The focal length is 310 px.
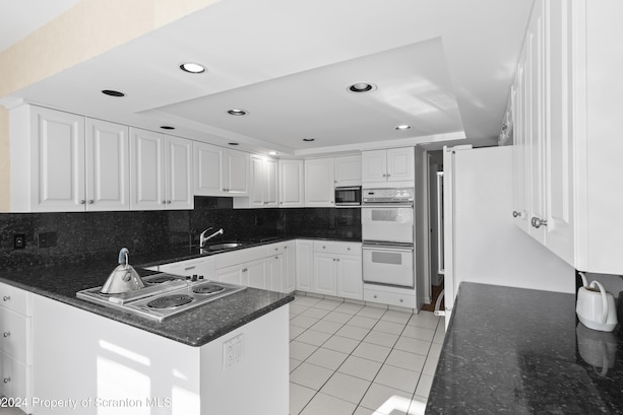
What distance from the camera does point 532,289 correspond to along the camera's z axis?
188cm

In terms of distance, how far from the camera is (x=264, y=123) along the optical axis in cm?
326

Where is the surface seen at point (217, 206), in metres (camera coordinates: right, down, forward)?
(-1.29, -0.01, 4.36)

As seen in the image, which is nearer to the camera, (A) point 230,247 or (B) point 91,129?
(B) point 91,129

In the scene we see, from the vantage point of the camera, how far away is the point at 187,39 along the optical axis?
141 cm

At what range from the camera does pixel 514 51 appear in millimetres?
1413

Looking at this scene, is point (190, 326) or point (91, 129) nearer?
point (190, 326)

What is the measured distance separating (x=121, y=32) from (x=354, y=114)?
6.49ft

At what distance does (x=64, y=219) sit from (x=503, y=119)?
383 cm

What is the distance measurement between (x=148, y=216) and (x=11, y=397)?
5.82 feet

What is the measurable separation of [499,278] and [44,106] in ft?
11.3

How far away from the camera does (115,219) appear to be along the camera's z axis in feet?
10.4

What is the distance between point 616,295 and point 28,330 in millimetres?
3344

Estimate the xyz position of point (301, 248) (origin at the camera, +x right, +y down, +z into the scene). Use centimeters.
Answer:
(-16, 63, 491)

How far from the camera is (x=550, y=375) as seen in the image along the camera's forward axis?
101 centimetres

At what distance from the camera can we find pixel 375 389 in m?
2.43

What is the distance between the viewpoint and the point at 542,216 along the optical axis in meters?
0.99

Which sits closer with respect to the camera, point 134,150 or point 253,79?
point 253,79

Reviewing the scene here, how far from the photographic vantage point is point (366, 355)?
2967 millimetres

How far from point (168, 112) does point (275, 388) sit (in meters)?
2.46

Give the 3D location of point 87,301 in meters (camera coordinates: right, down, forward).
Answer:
(-1.21, 0.51, 1.72)

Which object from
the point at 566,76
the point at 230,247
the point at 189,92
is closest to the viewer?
the point at 566,76

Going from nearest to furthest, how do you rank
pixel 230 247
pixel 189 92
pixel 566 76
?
pixel 566 76
pixel 189 92
pixel 230 247
